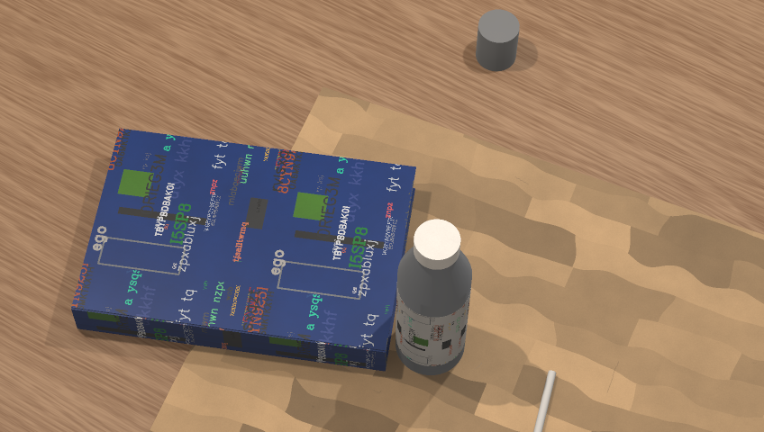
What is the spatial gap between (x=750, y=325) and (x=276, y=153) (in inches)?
14.39

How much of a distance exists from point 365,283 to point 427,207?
98 millimetres

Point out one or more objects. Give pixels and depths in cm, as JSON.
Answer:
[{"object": "book", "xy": [247, 249], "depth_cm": 125.9}]

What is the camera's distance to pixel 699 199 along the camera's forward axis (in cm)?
132.1

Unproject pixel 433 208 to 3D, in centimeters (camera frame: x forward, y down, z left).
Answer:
(131.4, -0.6, -3.9)

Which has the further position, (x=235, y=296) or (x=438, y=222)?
(x=235, y=296)

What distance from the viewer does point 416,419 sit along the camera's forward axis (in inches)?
48.32

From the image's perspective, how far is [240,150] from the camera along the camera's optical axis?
130.1 centimetres

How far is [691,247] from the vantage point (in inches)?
51.11

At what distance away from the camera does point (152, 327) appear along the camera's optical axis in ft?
4.068

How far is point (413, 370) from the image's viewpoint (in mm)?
1244

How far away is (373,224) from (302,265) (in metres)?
0.060

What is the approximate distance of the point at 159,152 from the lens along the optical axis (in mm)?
1299

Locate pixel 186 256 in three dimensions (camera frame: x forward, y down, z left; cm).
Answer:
(125.5, 2.9, 13.9)

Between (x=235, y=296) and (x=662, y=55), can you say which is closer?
(x=235, y=296)

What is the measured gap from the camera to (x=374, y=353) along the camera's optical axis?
1.223 m

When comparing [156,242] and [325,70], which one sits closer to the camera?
[156,242]

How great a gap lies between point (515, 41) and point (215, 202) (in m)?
0.267
